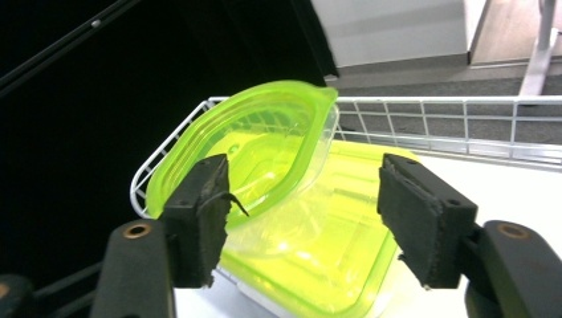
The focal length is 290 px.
> Which has the lower depth value, pixel (x=220, y=293) or pixel (x=448, y=215)? Return JSON.
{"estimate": "pixel (x=448, y=215)"}
> 90 inches: is pixel (x=501, y=29) farther than that from the camera? Return JSON.
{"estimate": false}
> Which is the far one, pixel (x=133, y=39) or pixel (x=480, y=212)? Return JSON.
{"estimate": "pixel (x=133, y=39)"}
> Given 10 inches, is pixel (x=192, y=304) nearer the camera than that? Return JSON.
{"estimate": false}
> Could you tell me how far apart pixel (x=480, y=212) and pixel (x=133, y=39) really are, in inches? Return JSON.
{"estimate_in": 45.7}
> Guess how far pixel (x=98, y=243) is from the lens. Answer in inches. Return JSON.
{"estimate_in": 42.4}
